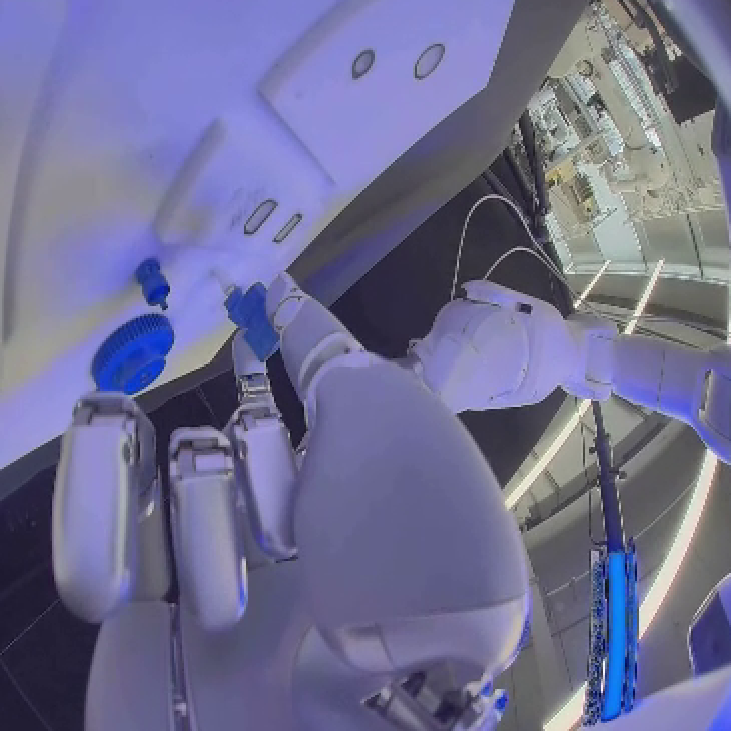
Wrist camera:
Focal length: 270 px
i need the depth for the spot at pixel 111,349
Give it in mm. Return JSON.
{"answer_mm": 111}

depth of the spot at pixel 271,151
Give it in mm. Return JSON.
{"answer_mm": 111}

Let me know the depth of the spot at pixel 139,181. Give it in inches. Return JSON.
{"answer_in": 2.7}

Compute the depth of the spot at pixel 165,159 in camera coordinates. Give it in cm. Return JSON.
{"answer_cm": 7.1}

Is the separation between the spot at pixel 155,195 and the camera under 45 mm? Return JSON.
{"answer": false}

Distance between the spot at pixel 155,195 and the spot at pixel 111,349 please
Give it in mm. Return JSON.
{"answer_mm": 86}

